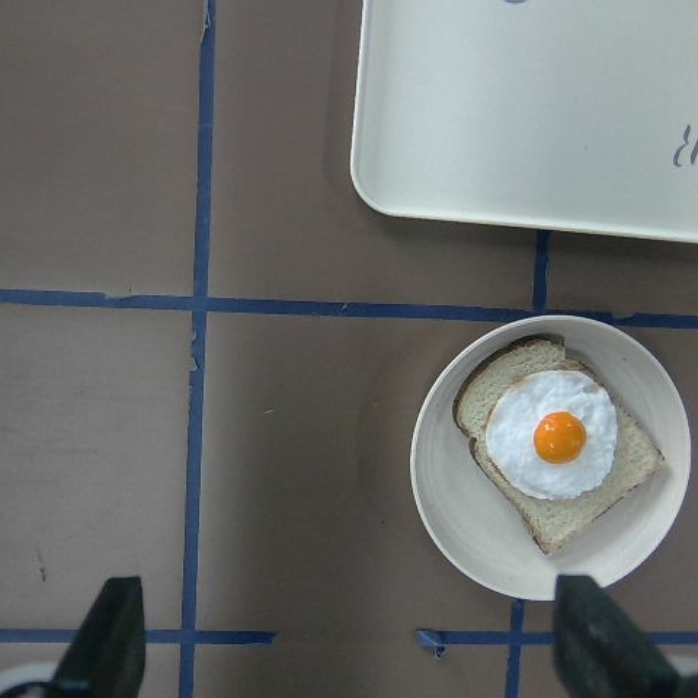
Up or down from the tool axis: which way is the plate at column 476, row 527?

down

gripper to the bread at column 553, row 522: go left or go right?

right

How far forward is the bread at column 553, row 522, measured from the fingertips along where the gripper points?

30.7 centimeters

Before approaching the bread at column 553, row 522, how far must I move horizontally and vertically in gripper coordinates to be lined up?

17.0 centimeters right; 9.8 centimeters down

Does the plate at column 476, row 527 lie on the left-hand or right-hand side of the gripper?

right

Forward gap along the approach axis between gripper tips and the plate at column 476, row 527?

31.5 centimeters

